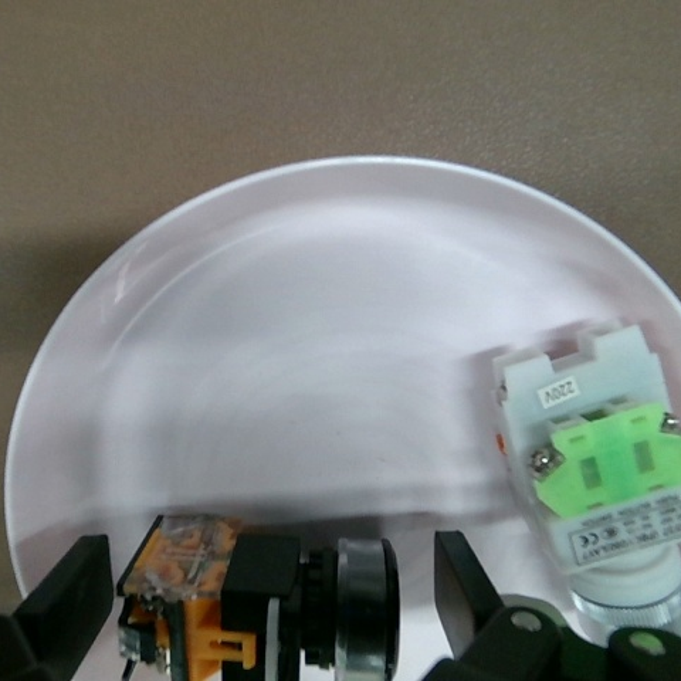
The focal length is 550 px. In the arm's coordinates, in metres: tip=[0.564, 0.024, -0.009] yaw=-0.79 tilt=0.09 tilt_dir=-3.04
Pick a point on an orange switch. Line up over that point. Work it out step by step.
Orange switch: at (256, 590)
Where the gripper would land: (271, 542)
Offset right in the image ≈ 0.001 m
Offset up in the image ≈ 0.009 m (measured parallel to the ground, though from here the point appears below the landing spot)
Image right, in the arm's axes = (cos(yaw), sin(yaw)) = (cos(-0.79), sin(-0.79)) = (0.704, -0.710)
Image up, in the arm's axes = (-sin(yaw), cos(yaw)) = (0.710, 0.704)
Move = offset right × image right + offset up × image up = 0.001 × (0.704, -0.710) + 0.009 × (0.710, 0.704) = (0.007, 0.006) m
New position = tip + move = (0.564, 0.024) + (0.007, 0.006) = (0.571, 0.030) m
Distance to move = √(0.007² + 0.006²) = 0.009 m
Lined up already (within 0.02 m)? 0.009 < 0.02, so yes
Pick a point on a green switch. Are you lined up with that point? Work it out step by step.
Green switch: at (610, 490)
Where the gripper would land: (271, 542)
Offset right in the image ≈ 0.080 m
Offset up in the image ≈ 0.034 m
Image right, in the arm's axes = (cos(yaw), sin(yaw)) = (cos(-0.79), sin(-0.79)) = (0.704, -0.710)
Image up, in the arm's axes = (-sin(yaw), cos(yaw)) = (0.710, 0.704)
Move = offset right × image right + offset up × image up = 0.080 × (0.704, -0.710) + 0.034 × (0.710, 0.704) = (0.080, -0.033) m
New position = tip + move = (0.564, 0.024) + (0.080, -0.033) = (0.644, -0.009) m
Distance to move = √(0.080² + (-0.033)²) = 0.087 m
Lined up (within 0.02 m)? 0.087 ≥ 0.02, so no
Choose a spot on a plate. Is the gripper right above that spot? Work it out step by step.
Plate: at (278, 369)
Where the gripper would land: (271, 542)
Offset right in the image ≈ 0.003 m
Offset up in the image ≈ 0.054 m
Image right, in the arm's axes = (cos(yaw), sin(yaw)) = (cos(-0.79), sin(-0.79)) = (0.704, -0.710)
Image up, in the arm's axes = (-sin(yaw), cos(yaw)) = (0.710, 0.704)
Move = offset right × image right + offset up × image up = 0.003 × (0.704, -0.710) + 0.054 × (0.710, 0.704) = (0.040, 0.036) m
New position = tip + move = (0.564, 0.024) + (0.040, 0.036) = (0.604, 0.060) m
Distance to move = √(0.040² + 0.036²) = 0.054 m
Lined up (within 0.02 m)? 0.054 ≥ 0.02, so no
